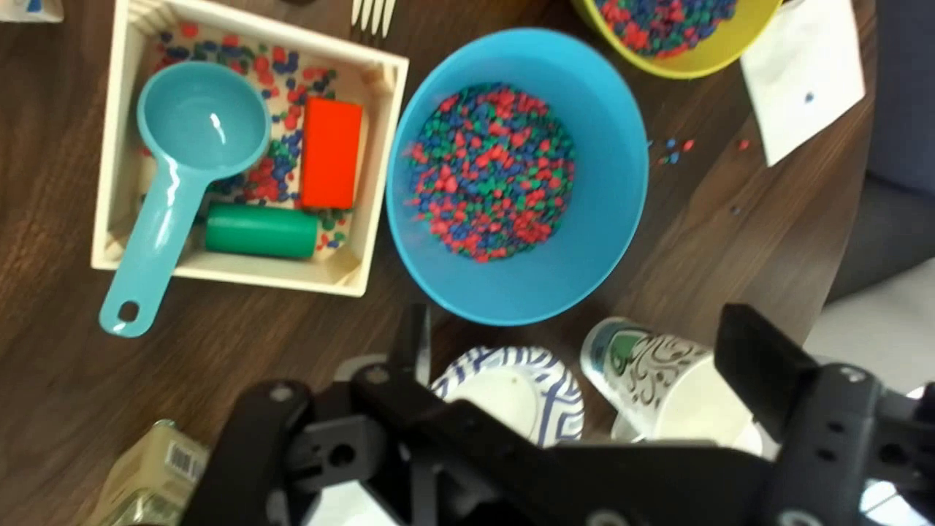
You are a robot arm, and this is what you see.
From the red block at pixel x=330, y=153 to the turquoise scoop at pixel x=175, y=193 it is 8.4 centimeters.
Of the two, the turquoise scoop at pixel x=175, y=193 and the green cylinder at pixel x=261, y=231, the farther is the green cylinder.
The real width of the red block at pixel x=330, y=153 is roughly 3.1 centimeters.
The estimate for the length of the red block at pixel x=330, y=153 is 6.2 centimeters.
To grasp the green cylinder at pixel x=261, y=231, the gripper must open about 2.9 centimeters.
